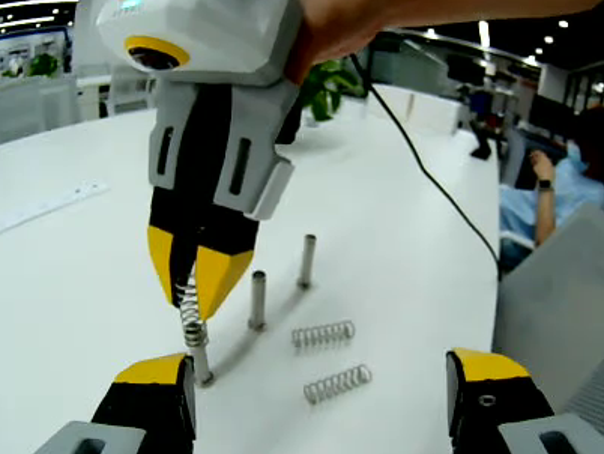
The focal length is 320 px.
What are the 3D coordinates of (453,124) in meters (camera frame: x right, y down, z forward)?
(0.726, -0.490, 1.353)

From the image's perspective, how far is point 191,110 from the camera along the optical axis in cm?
15.2

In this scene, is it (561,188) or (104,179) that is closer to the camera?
(104,179)

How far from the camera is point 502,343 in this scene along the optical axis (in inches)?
11.21

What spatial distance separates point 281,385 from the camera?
225 millimetres

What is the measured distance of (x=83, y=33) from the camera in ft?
11.88

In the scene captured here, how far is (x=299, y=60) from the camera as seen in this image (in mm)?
139

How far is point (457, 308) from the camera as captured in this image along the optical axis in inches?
12.51

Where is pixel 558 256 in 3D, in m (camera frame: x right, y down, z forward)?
(0.294, 0.039, 0.280)

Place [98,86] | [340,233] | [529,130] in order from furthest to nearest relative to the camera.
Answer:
[529,130] > [98,86] > [340,233]

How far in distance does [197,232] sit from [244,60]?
92mm

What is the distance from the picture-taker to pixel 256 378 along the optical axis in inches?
8.96

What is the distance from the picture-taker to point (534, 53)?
4254mm

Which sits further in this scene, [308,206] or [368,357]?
[308,206]

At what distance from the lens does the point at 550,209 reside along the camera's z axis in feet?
2.58

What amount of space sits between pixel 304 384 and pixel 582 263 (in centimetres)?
30.2

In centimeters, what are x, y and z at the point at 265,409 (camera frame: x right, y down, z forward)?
(-2.8, 13.3, 20.4)

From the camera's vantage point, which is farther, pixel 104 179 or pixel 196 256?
pixel 104 179

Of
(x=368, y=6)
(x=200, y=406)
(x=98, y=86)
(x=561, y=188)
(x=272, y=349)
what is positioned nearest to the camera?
(x=368, y=6)

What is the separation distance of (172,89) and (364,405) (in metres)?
0.25

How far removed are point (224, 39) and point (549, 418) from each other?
6.13 inches

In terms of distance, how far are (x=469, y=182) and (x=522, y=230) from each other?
0.41 metres

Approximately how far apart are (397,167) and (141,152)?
23.88 inches
